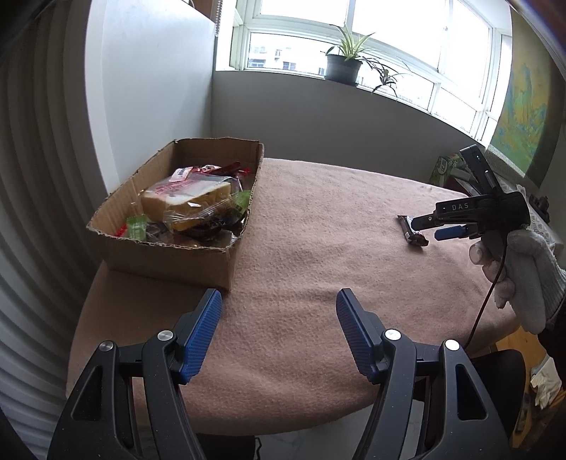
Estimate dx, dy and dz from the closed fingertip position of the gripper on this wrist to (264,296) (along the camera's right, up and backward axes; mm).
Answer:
(-14, -24, -73)

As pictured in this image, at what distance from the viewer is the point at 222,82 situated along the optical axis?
63.5 cm

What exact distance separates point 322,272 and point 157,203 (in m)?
0.198

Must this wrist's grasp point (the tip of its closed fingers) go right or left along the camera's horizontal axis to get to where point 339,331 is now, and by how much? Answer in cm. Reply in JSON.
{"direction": "right", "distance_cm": 5.5}

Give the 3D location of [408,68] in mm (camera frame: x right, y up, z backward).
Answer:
(997, 1289, -1082)

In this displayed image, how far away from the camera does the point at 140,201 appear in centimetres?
23.1

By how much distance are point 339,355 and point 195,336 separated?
138mm

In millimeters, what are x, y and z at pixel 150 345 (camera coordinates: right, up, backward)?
(-49, -42, -64)

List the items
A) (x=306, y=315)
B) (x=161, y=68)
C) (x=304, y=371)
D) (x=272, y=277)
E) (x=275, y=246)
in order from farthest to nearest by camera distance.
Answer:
(x=161, y=68) > (x=275, y=246) > (x=272, y=277) > (x=306, y=315) > (x=304, y=371)

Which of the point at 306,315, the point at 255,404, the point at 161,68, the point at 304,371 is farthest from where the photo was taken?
the point at 161,68

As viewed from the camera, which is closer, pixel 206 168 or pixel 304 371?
pixel 304 371

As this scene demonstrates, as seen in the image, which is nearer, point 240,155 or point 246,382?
point 246,382

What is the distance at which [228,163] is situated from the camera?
1.207 ft

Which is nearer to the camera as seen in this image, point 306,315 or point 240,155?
point 306,315

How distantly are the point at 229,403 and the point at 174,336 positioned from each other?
4.02 inches

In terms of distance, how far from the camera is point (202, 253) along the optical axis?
6.32 inches

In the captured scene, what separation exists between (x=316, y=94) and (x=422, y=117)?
1.684 ft

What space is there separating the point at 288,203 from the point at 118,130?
0.912ft

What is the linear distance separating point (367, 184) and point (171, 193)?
0.362m

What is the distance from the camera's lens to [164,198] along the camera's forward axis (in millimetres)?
207

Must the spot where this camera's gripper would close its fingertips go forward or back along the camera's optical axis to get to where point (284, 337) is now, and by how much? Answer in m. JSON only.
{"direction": "forward", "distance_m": 0.043}

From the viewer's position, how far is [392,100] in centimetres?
69.0

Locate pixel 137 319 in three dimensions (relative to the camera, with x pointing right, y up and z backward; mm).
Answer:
(-133, -79, -162)

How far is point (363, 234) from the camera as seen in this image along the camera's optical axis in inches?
11.60

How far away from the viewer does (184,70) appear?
38.1 centimetres

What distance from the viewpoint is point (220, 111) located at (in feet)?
2.340

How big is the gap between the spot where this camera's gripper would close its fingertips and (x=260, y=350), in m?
0.069
